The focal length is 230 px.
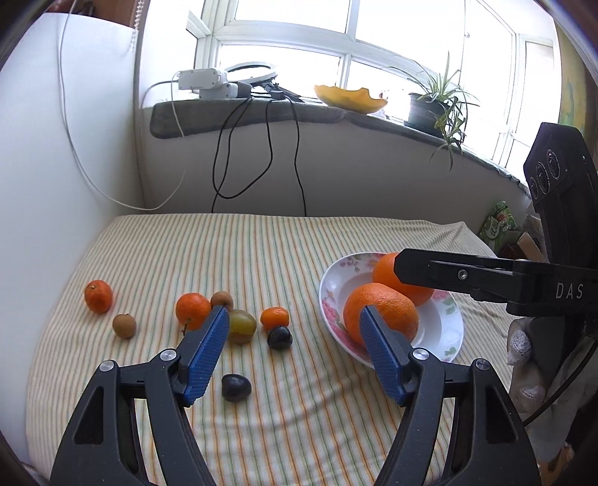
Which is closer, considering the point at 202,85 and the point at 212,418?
the point at 212,418

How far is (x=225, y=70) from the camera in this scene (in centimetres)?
68.4

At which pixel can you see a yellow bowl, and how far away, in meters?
(351, 97), 0.414 meters

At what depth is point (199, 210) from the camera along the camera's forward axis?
19.08 inches

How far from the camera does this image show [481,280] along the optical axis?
0.078 metres

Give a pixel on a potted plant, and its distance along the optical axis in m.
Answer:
[433, 108], 0.427 m

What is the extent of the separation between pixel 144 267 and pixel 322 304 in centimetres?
23.1

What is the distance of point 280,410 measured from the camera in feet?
0.501

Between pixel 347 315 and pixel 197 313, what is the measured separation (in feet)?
0.446

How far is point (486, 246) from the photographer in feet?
1.334

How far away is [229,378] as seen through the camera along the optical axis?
155mm

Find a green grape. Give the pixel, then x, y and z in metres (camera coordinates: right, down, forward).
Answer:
[242,326], at (-0.047, 0.070, 0.195)

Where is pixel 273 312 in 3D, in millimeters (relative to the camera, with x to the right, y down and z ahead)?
(-20, 62, 216)

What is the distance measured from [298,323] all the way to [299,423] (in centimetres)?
10.7

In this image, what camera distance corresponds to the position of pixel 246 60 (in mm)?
867

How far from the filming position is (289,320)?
0.764ft

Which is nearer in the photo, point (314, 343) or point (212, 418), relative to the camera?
point (212, 418)

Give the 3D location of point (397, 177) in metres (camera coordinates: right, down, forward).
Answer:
(0.267, -0.185, 0.536)

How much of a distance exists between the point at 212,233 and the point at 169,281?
0.111 meters

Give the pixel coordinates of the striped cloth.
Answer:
(261, 246)

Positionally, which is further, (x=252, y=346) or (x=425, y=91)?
(x=425, y=91)
